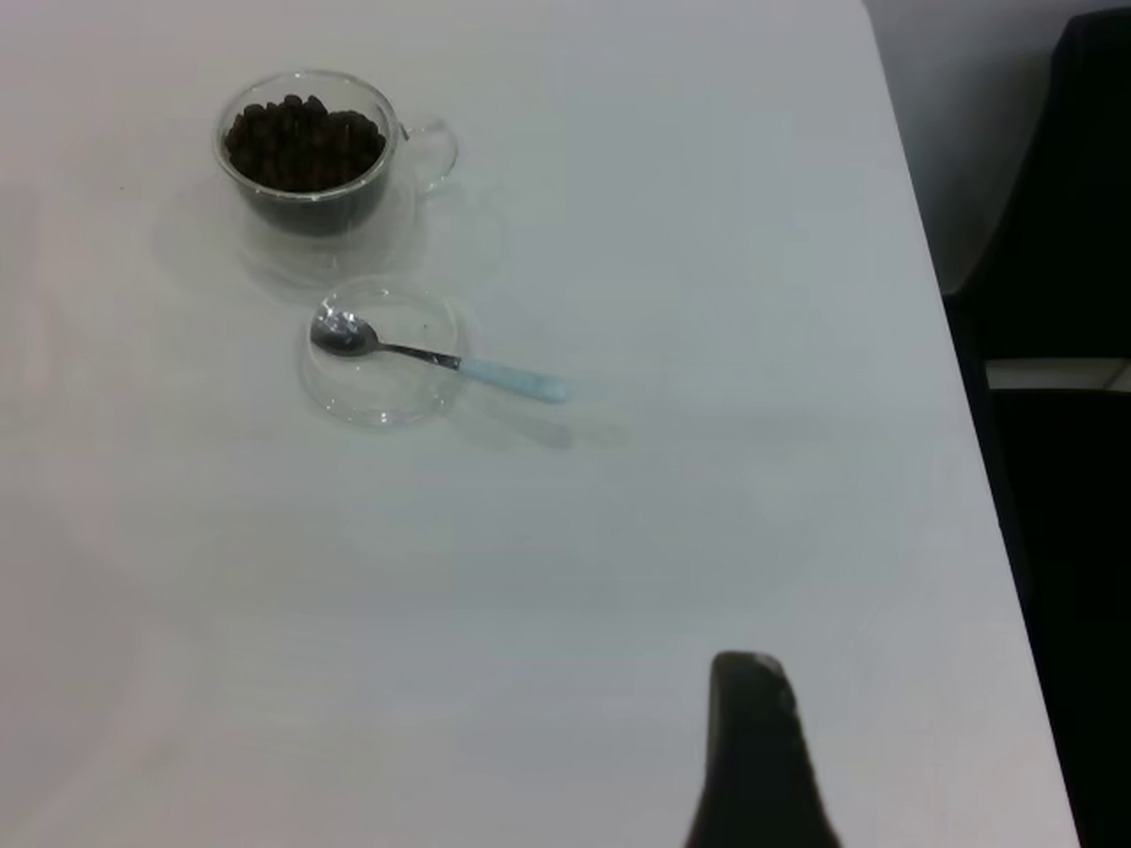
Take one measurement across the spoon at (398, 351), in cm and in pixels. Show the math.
Real size: about 13.2 cm
Endpoints: (312, 324), (558, 402)
Apparent size = sqrt((558 - 312)^2 + (402 - 324)^2) = 258 px
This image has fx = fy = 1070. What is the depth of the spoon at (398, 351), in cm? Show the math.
Depth = focal length * real size / apparent size = 1070 * 13.2 / 258 = 54.7 cm
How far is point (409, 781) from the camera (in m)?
0.446
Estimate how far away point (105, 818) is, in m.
0.431
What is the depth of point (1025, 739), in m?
0.470
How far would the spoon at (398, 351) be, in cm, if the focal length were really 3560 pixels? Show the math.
Depth = focal length * real size / apparent size = 3560 * 13.2 / 258 = 182.1 cm
